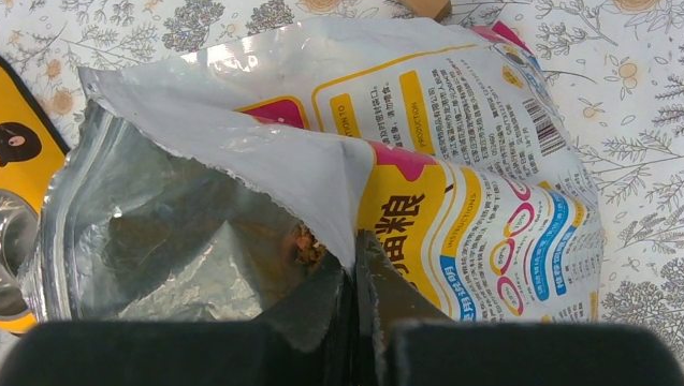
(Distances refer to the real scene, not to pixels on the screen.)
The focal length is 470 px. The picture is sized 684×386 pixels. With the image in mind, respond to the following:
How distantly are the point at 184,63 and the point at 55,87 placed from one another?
1.438 ft

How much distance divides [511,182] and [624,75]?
0.23 m

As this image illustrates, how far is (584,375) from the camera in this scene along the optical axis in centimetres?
3.1

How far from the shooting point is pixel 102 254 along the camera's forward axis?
0.18 metres

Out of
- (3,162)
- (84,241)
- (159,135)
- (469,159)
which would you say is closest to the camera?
(159,135)

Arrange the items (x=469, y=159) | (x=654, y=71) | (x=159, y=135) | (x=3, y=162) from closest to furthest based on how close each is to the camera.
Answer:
(x=159, y=135) < (x=469, y=159) < (x=654, y=71) < (x=3, y=162)

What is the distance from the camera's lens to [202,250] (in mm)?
184

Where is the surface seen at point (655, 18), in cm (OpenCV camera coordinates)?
(24.5, -13.6, 34.8)

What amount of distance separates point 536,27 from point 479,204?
256mm

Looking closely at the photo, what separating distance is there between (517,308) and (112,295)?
6.76 inches

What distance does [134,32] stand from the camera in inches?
19.27

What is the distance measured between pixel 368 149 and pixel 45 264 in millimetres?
130

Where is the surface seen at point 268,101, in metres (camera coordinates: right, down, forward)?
(-0.028, -0.036, 0.182)

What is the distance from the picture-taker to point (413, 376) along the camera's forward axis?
1.28 inches

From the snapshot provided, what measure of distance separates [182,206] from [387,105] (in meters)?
0.09

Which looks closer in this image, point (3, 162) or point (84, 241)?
point (84, 241)

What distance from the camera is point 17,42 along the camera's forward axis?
1.762 feet

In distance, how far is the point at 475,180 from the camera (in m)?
0.19

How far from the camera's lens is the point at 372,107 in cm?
19.2

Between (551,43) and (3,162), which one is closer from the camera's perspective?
(551,43)

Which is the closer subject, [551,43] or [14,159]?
[551,43]

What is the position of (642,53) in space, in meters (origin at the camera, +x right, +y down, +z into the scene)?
(0.237, -0.110, 0.352)

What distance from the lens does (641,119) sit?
0.35m
